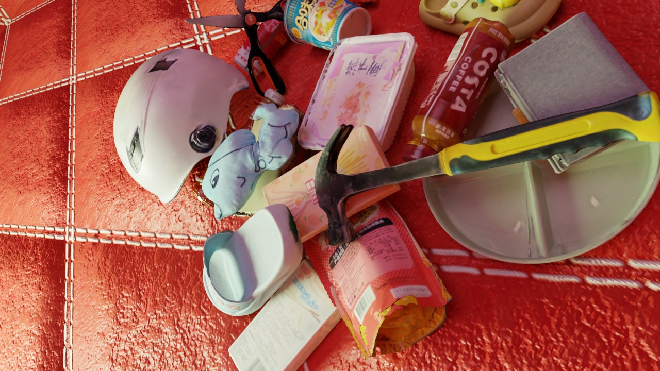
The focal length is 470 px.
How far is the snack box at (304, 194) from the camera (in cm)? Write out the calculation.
Edge pixels: (267, 204), (379, 144)
Physical size ≈ 15.0 cm
Apparent size = √((379 - 267)² + (204 - 144)²) = 127 px
Depth = focal length × physical size / apparent size = 470 × 15.0 / 127 = 55.5 cm
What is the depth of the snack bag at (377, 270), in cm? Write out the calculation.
Edge pixels: (354, 215), (424, 338)
Physical size ≈ 16.1 cm
Apparent size = √((424 - 354)² + (338 - 215)²) = 142 px
Depth = focal length × physical size / apparent size = 470 × 16.1 / 142 = 53.3 cm
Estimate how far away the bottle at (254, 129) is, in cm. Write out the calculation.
Edge pixels: (287, 104), (201, 203)
Physical size ≈ 20.6 cm
Apparent size = √((287 - 201)² + (203 - 104)²) = 131 px
Depth = focal length × physical size / apparent size = 470 × 20.6 / 131 = 73.9 cm
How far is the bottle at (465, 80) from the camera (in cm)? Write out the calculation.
Edge pixels: (496, 20), (421, 157)
Physical size ≈ 17.2 cm
Apparent size = √((496 - 421)² + (157 - 20)²) = 156 px
Depth = focal length × physical size / apparent size = 470 × 17.2 / 156 = 51.8 cm
